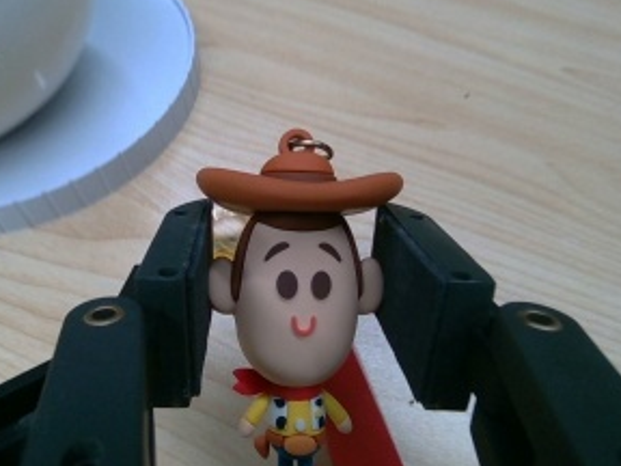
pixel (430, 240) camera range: 9 cm.
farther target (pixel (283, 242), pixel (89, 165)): Pixel (89, 165).
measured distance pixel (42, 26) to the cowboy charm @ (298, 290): 11 cm.
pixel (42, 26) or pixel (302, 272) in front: Pixel (302, 272).
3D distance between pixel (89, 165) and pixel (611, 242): 19 cm.
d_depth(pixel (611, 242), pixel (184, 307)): 11 cm.
